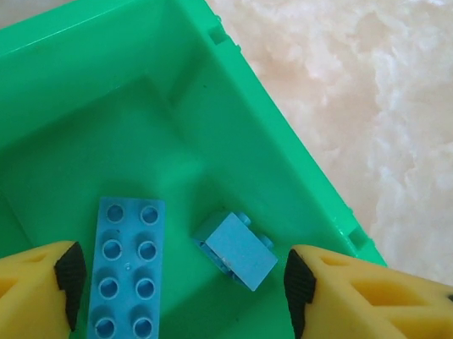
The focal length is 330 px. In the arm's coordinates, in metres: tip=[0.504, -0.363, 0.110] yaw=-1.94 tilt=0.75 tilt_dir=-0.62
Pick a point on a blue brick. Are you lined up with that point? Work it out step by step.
Blue brick: at (128, 258)
Going straight down, the gripper lands at: (152, 248)
Error right in the image ≈ -0.011 m
Error up in the image ≈ -0.004 m
Image right, in the arm's axes = (cos(yaw), sin(yaw)) = (cos(-1.94), sin(-1.94)) = (-0.361, -0.933)
Image up, in the arm's axes = (-sin(yaw), cos(yaw)) = (0.933, -0.361)
Move = error right · image right + error up · image up = -0.011 · (-0.361, -0.933) + (-0.004) · (0.933, -0.361) = (0.000, 0.012) m
New position = tip + move = (0.504, -0.363) + (0.000, 0.012) = (0.504, -0.351) m
Length of the move = √(0.000² + 0.012²) = 0.012 m
Lined up (within 0.02 m)? 0.012 < 0.02, so yes
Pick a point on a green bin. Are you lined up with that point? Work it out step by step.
Green bin: at (122, 93)
Going straight down, the gripper lands at: (152, 248)
Error right in the image ≈ -0.017 m
Error up in the image ≈ 0.083 m
Image right, in the arm's axes = (cos(yaw), sin(yaw)) = (cos(-1.94), sin(-1.94)) = (-0.361, -0.933)
Image up, in the arm's axes = (-sin(yaw), cos(yaw)) = (0.933, -0.361)
Move = error right · image right + error up · image up = -0.017 · (-0.361, -0.933) + 0.083 · (0.933, -0.361) = (0.084, -0.014) m
New position = tip + move = (0.504, -0.363) + (0.084, -0.014) = (0.588, -0.377) m
Length of the move = √(0.084² + (-0.014)²) = 0.085 m
Lined up (within 0.02 m)? 0.085 ≥ 0.02, so no
